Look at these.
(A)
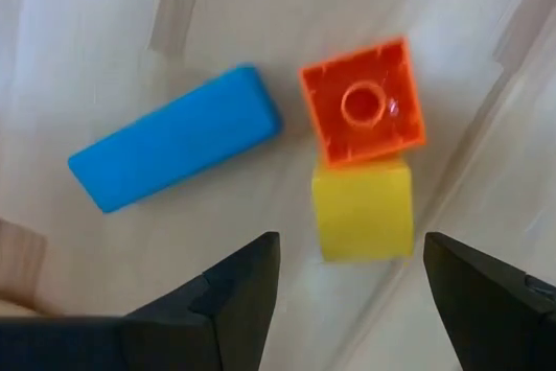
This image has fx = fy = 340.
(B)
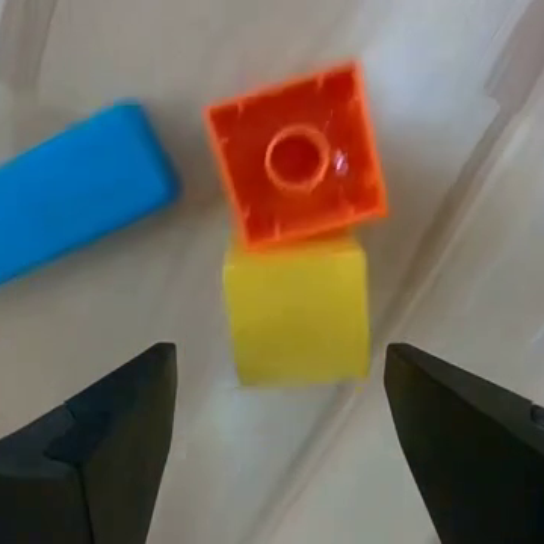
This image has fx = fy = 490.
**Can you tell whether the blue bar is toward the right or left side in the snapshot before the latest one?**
left

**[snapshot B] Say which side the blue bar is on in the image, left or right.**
left

